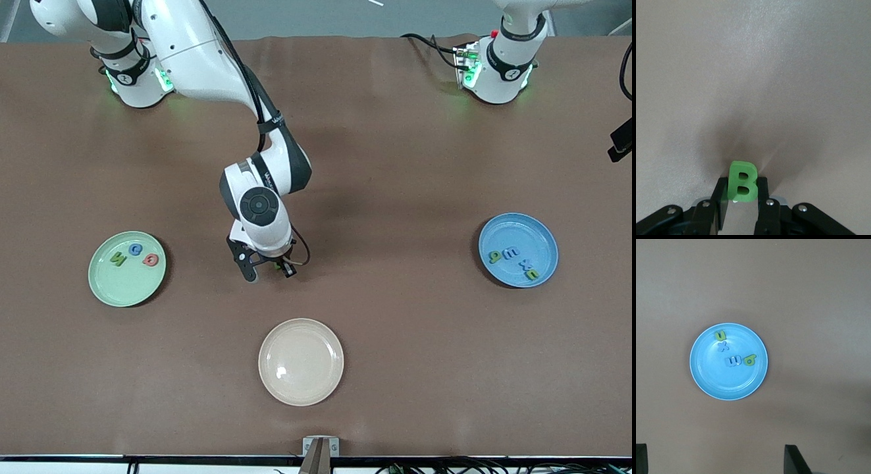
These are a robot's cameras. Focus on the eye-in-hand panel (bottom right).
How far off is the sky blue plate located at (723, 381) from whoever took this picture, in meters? 0.621 meters.
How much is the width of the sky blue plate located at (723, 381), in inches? 7.9 inches.
